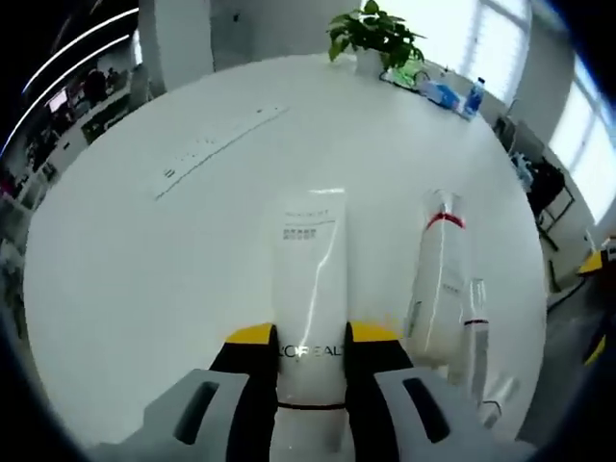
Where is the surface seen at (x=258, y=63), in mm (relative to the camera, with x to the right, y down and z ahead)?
(-249, -786, 692)

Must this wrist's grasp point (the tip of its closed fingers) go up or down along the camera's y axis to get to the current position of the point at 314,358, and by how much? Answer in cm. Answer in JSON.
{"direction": "down", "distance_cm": 2.4}

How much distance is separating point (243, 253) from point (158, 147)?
273mm

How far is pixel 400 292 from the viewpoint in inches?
6.02

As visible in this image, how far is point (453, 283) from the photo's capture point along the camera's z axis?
0.118 m

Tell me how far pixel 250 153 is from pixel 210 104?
10.44 inches

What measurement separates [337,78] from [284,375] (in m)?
0.731

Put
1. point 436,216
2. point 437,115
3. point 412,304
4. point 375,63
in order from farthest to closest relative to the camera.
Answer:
point 375,63 > point 437,115 > point 436,216 > point 412,304

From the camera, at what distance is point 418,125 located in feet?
1.176

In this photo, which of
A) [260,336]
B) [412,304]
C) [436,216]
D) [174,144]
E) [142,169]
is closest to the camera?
[260,336]

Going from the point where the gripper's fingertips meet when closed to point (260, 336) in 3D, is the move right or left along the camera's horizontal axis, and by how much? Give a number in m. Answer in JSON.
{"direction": "left", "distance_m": 0.023}

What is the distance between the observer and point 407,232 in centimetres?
18.8

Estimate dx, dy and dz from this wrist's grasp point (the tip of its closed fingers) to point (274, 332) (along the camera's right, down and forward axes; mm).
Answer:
(-18, 6, -22)

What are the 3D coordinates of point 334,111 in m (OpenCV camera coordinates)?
(0.043, -0.227, 0.339)

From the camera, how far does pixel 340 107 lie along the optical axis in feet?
1.165

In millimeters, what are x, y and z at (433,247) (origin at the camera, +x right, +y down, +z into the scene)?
(100, 14, 146)

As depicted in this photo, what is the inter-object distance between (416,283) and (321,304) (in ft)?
0.282

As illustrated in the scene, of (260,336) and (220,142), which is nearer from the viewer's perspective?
(260,336)

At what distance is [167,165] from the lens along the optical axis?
22.4 cm

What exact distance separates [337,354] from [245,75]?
773mm

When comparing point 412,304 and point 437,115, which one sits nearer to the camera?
point 412,304

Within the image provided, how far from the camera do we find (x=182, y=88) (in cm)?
49.3

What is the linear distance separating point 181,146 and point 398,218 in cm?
31.8

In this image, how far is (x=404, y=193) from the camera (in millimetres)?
220

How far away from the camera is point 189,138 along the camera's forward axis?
26.4cm

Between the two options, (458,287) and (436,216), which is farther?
(436,216)

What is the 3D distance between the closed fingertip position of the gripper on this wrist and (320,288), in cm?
1.7
